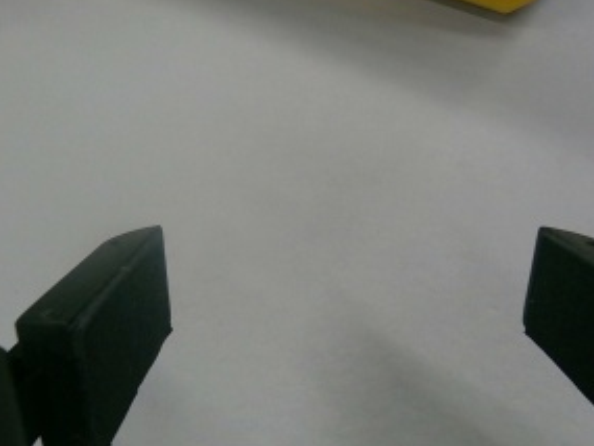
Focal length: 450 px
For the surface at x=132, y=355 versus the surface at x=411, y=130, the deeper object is the surface at x=411, y=130.
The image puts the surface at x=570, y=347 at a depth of 0.08 metres.
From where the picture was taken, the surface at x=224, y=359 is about 0.14 metres away.
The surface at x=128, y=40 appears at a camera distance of 0.24 metres.
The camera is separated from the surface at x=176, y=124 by 0.20 metres.
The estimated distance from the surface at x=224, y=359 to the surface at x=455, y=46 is 0.18 metres.
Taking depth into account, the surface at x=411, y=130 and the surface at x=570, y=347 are 0.13 metres apart.
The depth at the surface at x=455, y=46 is 0.22 metres.
